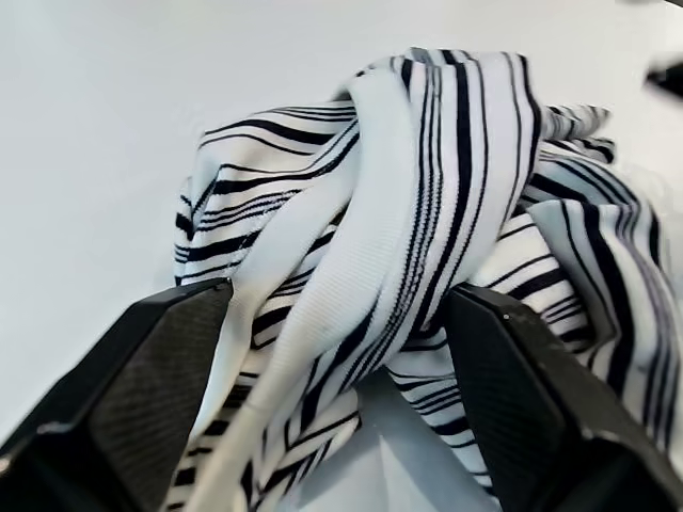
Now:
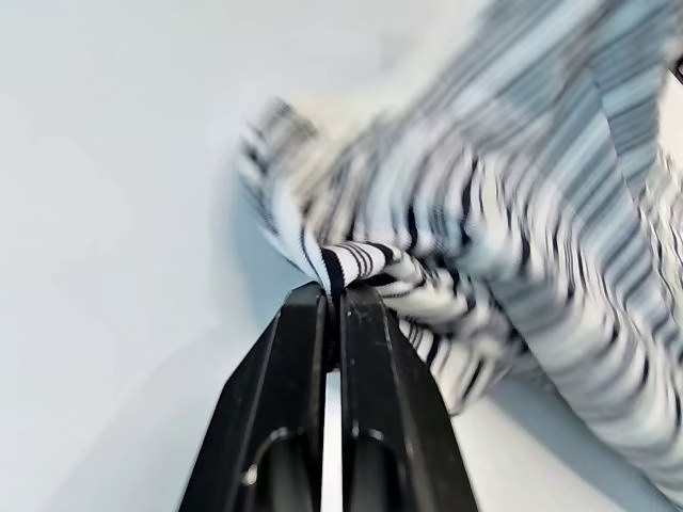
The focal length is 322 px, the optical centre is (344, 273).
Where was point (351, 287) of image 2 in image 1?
moved
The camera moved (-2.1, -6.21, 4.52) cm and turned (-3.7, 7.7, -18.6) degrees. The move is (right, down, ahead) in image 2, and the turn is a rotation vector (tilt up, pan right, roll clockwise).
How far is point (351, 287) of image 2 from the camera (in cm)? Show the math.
Match in image 1: it moved, so can't triangulate
Estimated depth ≈ 8.4 cm
